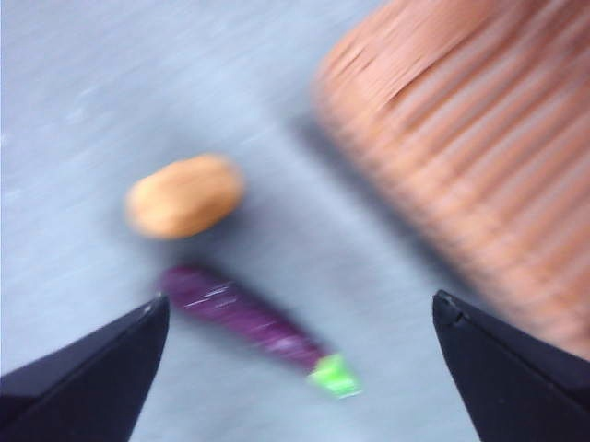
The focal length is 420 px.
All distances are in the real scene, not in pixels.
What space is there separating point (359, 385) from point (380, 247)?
115 millimetres

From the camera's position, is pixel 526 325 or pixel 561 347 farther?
pixel 526 325

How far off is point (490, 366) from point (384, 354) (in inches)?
10.14

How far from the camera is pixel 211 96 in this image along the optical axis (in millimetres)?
444

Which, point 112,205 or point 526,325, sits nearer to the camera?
point 526,325

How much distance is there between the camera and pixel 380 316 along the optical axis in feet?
1.12

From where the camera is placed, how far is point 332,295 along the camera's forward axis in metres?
0.35

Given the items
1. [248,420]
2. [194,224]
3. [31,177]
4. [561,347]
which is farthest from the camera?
[31,177]

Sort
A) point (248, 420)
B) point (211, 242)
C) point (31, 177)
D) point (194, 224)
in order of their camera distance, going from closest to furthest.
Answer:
point (248, 420) < point (194, 224) < point (211, 242) < point (31, 177)

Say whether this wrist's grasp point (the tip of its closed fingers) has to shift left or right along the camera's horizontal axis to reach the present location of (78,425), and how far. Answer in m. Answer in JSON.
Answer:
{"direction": "left", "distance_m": 0.037}

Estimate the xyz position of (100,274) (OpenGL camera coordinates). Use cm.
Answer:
(-18.0, -4.7, -37.7)

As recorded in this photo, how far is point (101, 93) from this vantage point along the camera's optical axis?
45.6cm

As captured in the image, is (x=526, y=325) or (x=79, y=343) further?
(x=526, y=325)

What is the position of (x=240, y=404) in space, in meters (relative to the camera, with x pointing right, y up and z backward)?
(-0.048, -0.143, -0.328)

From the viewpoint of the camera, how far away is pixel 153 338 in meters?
0.10

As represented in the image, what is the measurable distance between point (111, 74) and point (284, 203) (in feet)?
0.84

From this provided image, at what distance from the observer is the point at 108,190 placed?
0.41m

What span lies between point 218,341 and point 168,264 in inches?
3.28

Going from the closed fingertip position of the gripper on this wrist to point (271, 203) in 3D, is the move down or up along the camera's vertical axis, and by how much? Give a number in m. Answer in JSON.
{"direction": "up", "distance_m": 0.045}

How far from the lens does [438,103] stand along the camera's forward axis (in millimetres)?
345

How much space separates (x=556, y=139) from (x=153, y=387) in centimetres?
33.3

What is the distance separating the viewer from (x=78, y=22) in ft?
1.64

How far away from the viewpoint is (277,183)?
398 mm

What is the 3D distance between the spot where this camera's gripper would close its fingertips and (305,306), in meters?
0.22

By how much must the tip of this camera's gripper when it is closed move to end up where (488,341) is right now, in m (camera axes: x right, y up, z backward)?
(0.039, 0.002, 0.044)

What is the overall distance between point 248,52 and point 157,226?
0.23m

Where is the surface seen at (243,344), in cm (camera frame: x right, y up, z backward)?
(-4.8, -10.1, -34.3)
